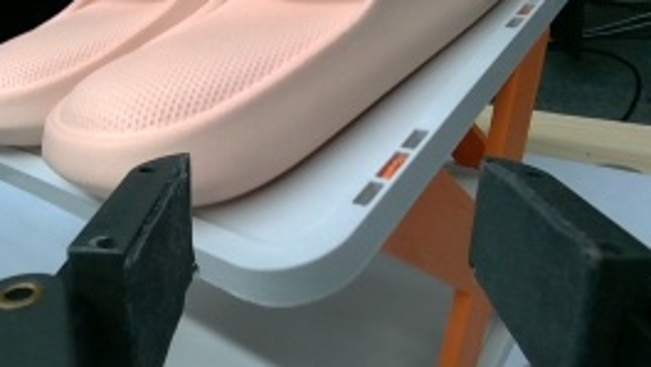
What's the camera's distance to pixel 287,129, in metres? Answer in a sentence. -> Pixel 287,129 sits 0.151 metres from the camera.
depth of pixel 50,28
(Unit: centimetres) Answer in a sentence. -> Measured from the camera, pixel 50,28 is 23.9 centimetres away.
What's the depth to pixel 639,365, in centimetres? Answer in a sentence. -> Looking through the camera, pixel 639,365 is about 7.3 centimetres away.
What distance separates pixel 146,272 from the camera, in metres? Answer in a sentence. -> Pixel 146,272 has a depth from the camera of 0.071 metres.
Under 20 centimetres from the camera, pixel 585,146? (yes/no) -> No.
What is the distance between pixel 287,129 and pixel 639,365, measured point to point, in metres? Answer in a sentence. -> Measured in 3D, the distance from pixel 287,129 to pixel 639,365 is 0.101 metres.
